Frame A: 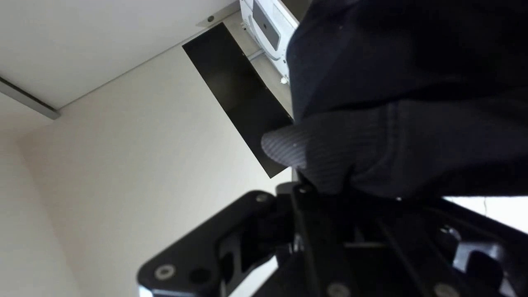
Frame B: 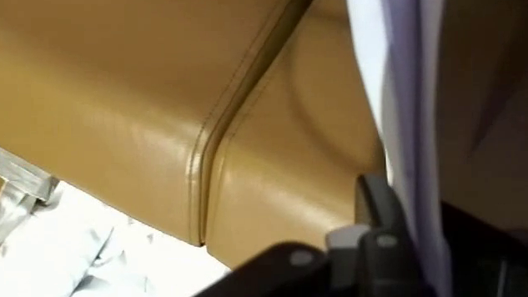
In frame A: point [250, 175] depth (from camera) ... 2.5 m
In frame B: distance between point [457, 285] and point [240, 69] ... 0.3 m
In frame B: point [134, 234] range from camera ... 0.9 m
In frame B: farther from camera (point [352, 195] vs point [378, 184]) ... point [352, 195]
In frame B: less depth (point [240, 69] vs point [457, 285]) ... point [457, 285]
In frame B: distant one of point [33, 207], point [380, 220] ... point [33, 207]
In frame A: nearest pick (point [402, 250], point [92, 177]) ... point [402, 250]
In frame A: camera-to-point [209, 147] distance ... 2.5 m
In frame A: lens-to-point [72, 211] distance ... 2.5 m
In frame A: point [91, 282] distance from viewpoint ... 2.4 m
